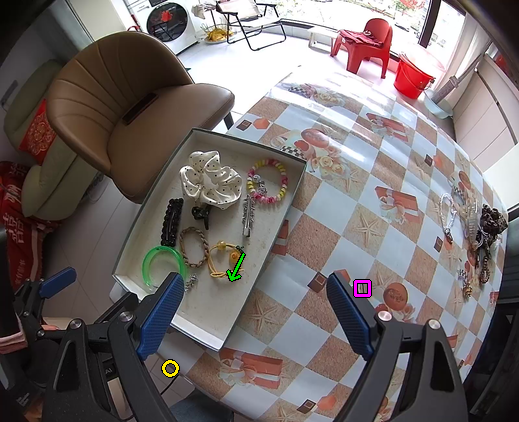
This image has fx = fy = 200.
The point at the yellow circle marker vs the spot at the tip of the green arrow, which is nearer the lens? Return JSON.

{"estimate": "spot at the tip of the green arrow"}

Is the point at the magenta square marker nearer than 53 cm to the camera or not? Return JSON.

{"estimate": true}

